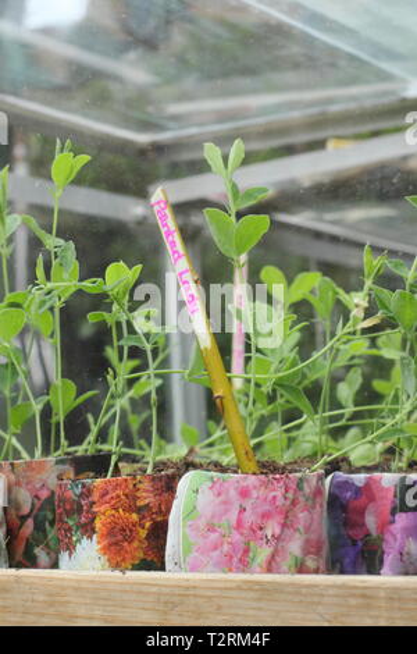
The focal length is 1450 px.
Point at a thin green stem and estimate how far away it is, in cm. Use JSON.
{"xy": [32, 402], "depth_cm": 82.0}
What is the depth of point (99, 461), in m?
0.798
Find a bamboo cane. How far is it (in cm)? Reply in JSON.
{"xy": [203, 333], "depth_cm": 69.3}
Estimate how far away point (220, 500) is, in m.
0.677
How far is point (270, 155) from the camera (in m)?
1.112
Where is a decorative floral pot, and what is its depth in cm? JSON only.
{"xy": [248, 523], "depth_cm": 67.5}
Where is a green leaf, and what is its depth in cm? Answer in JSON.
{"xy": [221, 231], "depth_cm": 69.9}
